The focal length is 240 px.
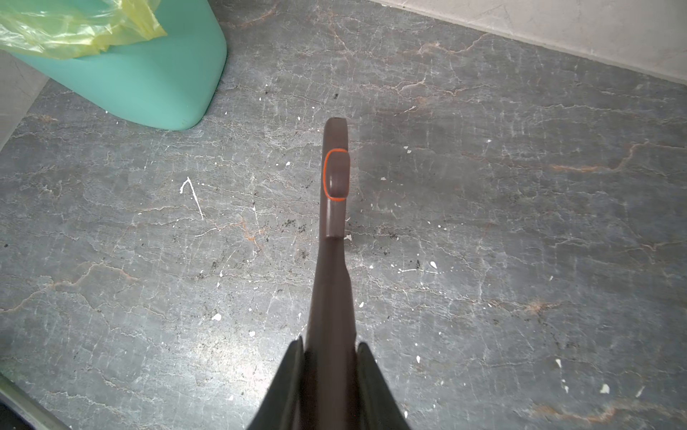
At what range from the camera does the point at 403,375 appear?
279mm

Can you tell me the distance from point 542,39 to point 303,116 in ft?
1.22

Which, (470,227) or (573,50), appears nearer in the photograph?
(470,227)

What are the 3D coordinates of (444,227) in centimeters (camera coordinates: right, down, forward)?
(15.0, 1.4, 30.9)

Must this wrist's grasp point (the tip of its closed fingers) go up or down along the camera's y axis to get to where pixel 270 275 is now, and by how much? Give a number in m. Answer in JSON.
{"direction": "down", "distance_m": 0.023}

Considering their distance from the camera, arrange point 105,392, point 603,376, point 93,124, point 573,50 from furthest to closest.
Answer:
point 93,124, point 573,50, point 105,392, point 603,376

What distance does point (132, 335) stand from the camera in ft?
1.06

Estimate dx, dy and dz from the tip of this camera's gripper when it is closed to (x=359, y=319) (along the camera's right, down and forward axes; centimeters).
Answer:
(3.9, 6.9, 20.3)

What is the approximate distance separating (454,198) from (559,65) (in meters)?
0.24

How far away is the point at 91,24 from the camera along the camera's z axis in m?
0.20

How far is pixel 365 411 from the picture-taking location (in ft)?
0.21

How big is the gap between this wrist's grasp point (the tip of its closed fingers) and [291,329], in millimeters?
229

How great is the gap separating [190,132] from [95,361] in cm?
32.4

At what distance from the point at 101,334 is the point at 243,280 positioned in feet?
0.68

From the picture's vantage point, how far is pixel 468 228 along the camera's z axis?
1.003ft

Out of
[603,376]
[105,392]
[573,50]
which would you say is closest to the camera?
[603,376]

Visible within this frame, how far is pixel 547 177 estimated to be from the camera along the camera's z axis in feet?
1.01

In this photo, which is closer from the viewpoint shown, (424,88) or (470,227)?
(470,227)

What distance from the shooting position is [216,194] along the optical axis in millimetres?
353

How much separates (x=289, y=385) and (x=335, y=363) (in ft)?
0.06

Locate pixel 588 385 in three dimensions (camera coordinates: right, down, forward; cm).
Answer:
(28.2, 17.1, 25.9)

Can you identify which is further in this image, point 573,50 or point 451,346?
point 573,50

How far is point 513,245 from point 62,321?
614mm

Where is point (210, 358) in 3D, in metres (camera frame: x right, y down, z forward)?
(-0.149, 0.169, 0.305)

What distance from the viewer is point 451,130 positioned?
0.34m

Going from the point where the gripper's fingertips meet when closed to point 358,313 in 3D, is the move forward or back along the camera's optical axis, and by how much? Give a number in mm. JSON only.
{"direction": "forward", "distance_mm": 204}

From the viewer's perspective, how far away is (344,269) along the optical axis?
0.388 feet
